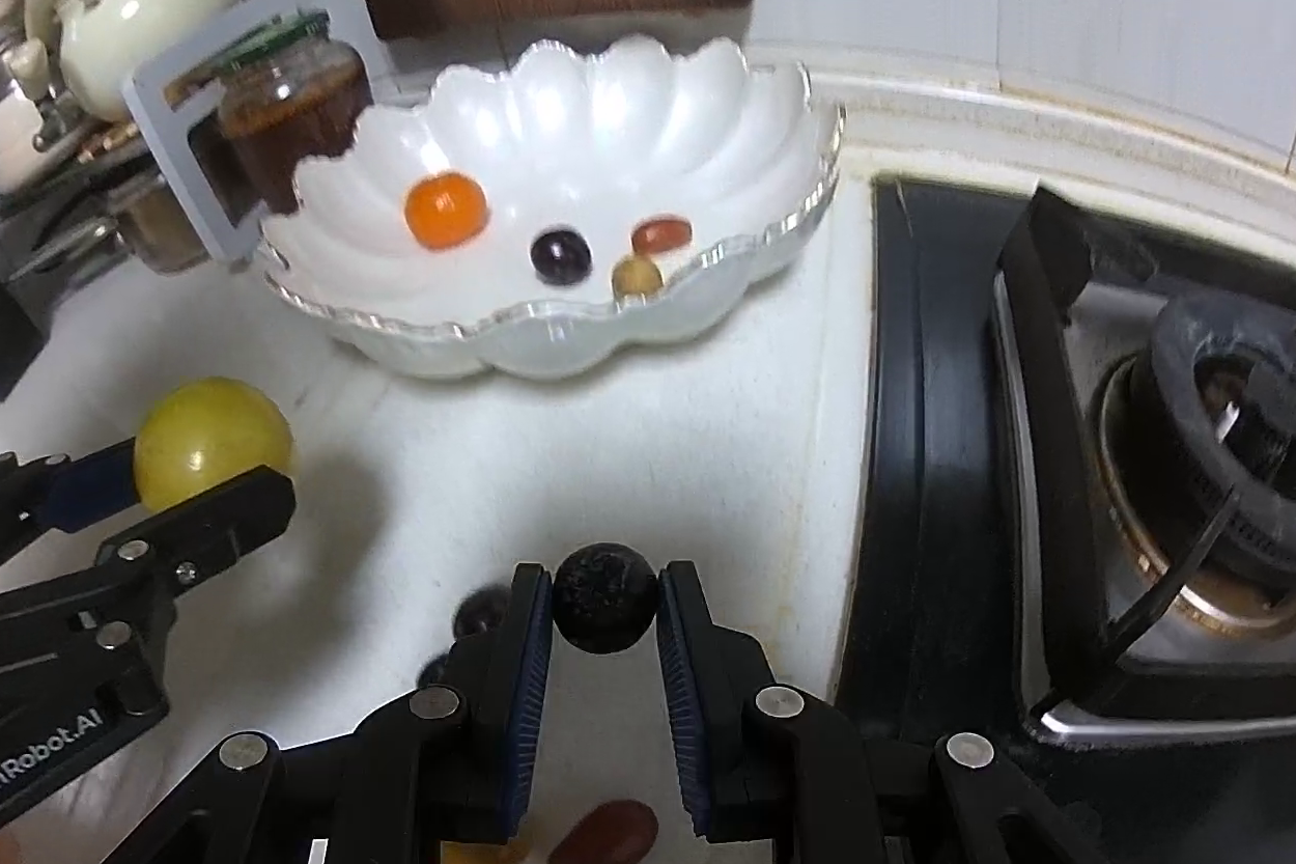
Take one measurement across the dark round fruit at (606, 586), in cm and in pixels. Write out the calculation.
Real size ~ 2.2 cm
Edge pixels: (606, 542), (606, 652)
Apparent size = 652 - 542 = 110 px
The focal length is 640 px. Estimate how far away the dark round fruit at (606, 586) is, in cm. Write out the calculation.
Distance from the camera = focal length * real size / apparent size = 640 * 2.2 / 110 = 12.8 cm
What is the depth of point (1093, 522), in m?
0.13
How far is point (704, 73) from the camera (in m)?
0.34
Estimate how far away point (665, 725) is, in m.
0.17
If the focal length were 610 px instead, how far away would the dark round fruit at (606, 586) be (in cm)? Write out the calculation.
Distance from the camera = focal length * real size / apparent size = 610 * 2.2 / 110 = 12.2 cm
